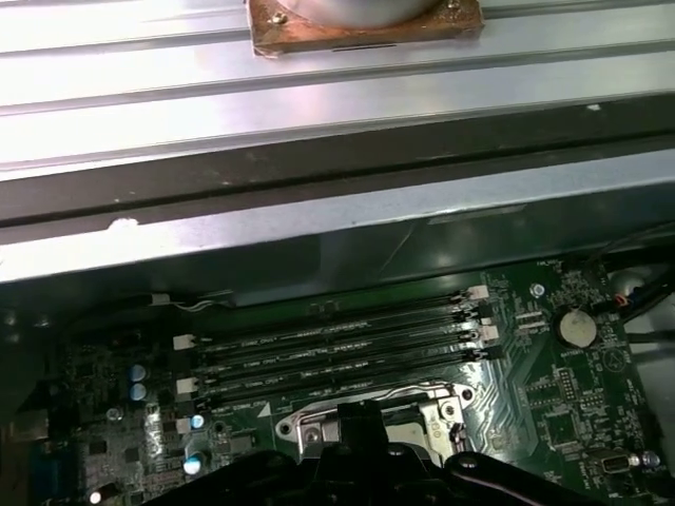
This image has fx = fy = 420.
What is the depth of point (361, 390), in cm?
21.3
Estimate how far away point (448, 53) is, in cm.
28.3
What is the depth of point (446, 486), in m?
0.100
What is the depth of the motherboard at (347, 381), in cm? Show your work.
True size: about 30.2 cm
Edges: (52, 383), (639, 381)
Size in pixels = sqrt((639 - 52)^2 + (383 - 381)^2) = 587 px
Depth = focal length * true size / size in pixels = 420 * 30.2 / 587 = 21.6 cm
